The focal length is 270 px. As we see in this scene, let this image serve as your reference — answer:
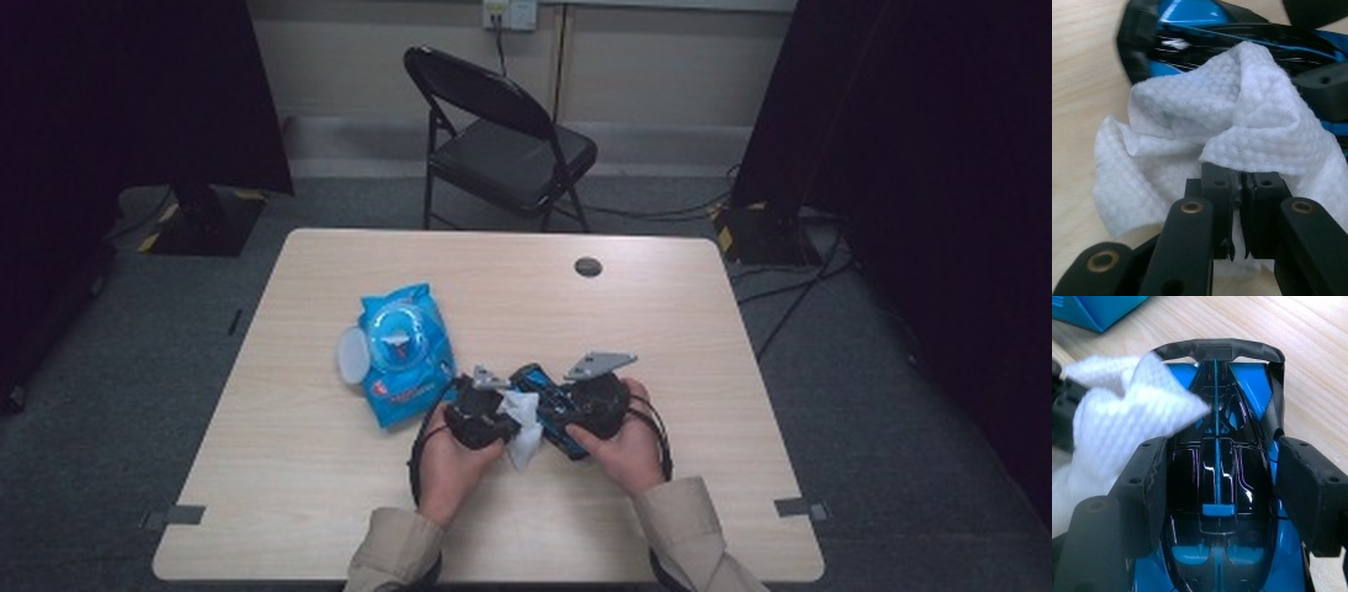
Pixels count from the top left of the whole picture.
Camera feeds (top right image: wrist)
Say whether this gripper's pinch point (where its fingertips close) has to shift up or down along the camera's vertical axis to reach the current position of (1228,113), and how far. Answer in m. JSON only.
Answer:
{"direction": "up", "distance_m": 0.017}

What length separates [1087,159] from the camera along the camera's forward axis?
0.358 ft

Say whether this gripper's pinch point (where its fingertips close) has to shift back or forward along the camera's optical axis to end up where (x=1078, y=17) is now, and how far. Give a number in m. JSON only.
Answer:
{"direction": "forward", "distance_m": 0.026}

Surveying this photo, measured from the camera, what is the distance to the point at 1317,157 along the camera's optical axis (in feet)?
0.279

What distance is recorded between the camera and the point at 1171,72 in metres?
0.103

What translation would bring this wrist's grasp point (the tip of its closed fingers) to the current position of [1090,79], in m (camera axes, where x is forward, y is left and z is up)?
(0.012, 0.063, 0.039)

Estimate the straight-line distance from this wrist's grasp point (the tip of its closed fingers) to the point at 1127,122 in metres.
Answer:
0.048

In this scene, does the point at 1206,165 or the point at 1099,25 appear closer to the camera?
the point at 1206,165

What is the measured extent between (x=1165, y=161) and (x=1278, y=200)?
3.7cm

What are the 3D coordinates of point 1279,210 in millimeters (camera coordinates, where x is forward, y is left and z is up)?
(63, -19, -15)

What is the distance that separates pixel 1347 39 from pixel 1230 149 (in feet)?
0.335

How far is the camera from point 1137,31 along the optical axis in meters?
0.102

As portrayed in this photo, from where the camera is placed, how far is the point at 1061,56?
128 mm

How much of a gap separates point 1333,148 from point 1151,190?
0.207 ft

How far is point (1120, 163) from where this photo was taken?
0.081 m

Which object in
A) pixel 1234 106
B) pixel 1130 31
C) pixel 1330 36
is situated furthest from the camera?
pixel 1330 36

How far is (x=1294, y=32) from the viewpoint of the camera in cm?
11.6

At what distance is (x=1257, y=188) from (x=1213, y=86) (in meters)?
0.034

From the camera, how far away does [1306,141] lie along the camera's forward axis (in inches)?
3.12

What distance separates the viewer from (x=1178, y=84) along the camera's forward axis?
0.080 meters

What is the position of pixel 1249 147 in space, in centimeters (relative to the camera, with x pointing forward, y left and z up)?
(7.5, -1.4, 0.0)

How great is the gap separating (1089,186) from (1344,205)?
9.3 cm

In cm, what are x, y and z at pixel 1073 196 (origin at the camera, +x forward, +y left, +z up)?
(10.2, 4.8, -1.8)

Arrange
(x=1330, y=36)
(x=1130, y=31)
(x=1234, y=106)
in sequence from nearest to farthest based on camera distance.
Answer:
1. (x=1234, y=106)
2. (x=1130, y=31)
3. (x=1330, y=36)

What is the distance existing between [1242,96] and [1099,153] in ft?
0.155

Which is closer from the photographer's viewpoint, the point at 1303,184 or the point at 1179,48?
the point at 1303,184
